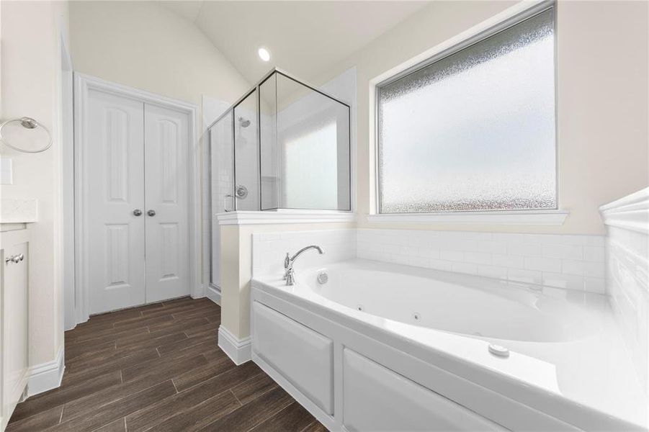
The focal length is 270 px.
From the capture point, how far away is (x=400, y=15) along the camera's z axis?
198 cm

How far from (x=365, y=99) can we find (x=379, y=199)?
0.89 m

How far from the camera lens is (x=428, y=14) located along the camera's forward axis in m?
1.86

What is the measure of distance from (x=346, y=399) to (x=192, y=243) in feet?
7.97

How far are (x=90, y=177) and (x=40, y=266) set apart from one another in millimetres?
1319

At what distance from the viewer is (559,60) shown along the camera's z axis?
138 cm

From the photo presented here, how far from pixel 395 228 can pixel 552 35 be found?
1462 mm

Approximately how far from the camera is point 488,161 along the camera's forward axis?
5.65 feet

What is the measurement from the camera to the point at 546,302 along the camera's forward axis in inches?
47.5

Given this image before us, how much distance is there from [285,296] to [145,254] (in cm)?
204

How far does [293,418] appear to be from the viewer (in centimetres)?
117

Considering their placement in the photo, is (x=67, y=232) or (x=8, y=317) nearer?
(x=8, y=317)

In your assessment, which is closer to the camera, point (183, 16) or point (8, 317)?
point (8, 317)

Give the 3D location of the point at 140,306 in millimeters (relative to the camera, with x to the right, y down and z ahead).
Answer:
(-1804, 884, 2607)

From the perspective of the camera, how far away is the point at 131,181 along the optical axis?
2.57m

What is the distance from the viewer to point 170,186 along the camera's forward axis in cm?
279

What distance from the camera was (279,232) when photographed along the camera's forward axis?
5.97 feet

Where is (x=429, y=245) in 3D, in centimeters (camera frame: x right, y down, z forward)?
(75, 21, 190)

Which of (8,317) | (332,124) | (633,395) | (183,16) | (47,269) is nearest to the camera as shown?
(633,395)

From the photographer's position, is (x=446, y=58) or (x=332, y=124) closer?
(x=446, y=58)

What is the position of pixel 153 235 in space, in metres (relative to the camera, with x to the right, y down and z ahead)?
(-1.73, 0.19, 2.70)

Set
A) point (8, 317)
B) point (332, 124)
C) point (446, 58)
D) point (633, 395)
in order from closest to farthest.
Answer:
point (633, 395) → point (8, 317) → point (446, 58) → point (332, 124)

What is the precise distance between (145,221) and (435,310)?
107 inches
